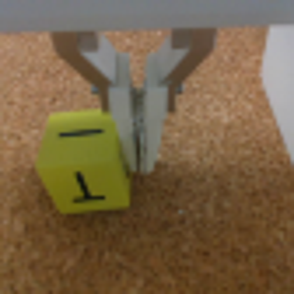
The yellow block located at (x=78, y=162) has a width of 0.03 m.
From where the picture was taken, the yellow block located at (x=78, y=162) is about 0.14 m away.
